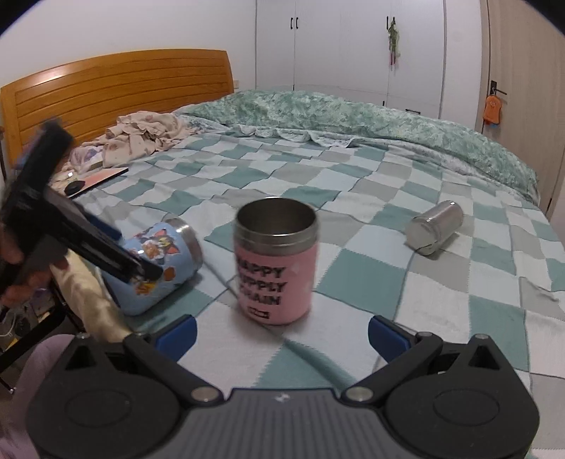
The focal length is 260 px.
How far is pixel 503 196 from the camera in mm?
602

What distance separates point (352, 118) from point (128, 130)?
3.171 ft

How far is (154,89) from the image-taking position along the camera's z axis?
4.276 feet

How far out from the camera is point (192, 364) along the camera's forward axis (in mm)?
228

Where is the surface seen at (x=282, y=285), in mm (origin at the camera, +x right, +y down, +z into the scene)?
(0, 27, 236)

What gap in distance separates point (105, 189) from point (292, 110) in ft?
2.97

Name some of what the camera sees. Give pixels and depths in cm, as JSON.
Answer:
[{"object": "green duvet", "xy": [353, 117], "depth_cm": 96.2}, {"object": "wooden headboard", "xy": [117, 92], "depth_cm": 109.3}, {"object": "bare steel cup", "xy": [434, 228], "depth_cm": 36.2}, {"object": "pink cup", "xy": [275, 261], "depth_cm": 22.0}]

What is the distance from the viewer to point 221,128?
1164 mm

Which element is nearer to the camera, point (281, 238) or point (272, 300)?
point (281, 238)

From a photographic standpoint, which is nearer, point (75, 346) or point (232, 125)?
point (75, 346)

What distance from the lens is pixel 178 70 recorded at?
140.0cm

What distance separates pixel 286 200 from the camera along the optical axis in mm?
268

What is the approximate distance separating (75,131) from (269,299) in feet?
4.92

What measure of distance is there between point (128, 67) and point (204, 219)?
4.872ft

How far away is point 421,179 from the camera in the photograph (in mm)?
661

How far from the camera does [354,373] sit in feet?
0.73

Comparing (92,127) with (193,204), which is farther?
(92,127)

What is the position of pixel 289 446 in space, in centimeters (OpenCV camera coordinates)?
(0.1, 3.7, 4.2)
